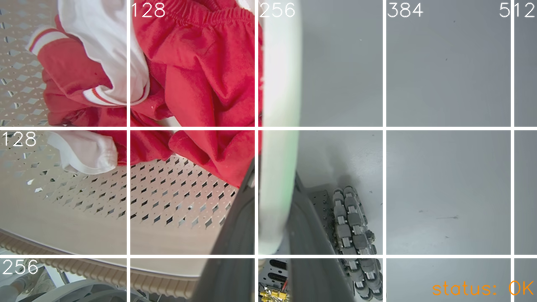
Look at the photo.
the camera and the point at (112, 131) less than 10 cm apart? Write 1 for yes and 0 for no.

0

